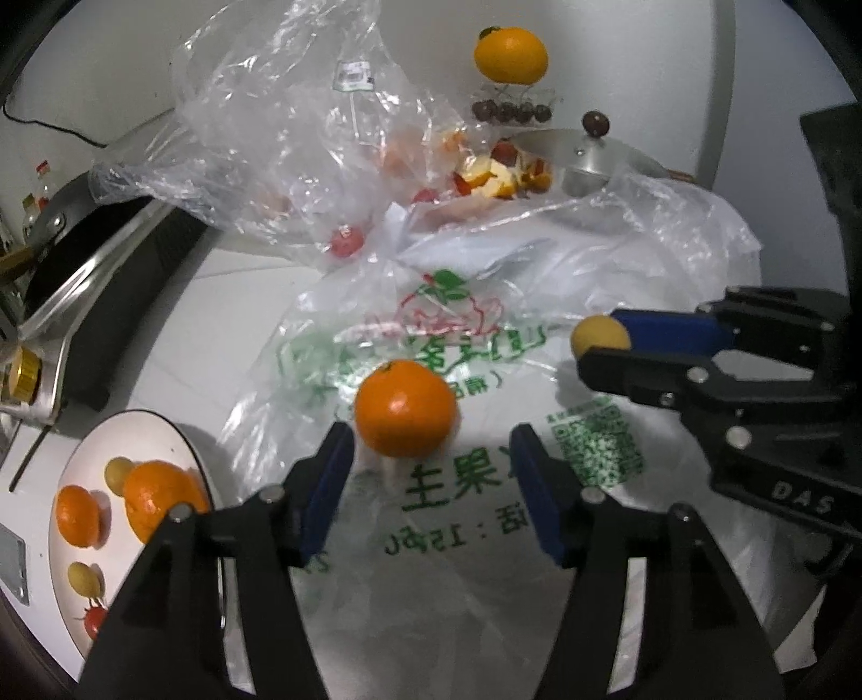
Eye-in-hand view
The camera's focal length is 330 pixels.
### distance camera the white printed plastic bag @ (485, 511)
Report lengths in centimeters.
13 centimeters.

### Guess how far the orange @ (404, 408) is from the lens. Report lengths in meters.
0.13 meters.

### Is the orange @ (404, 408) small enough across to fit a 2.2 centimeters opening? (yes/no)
No.

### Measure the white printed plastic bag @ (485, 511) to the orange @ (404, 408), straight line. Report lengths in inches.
2 inches.

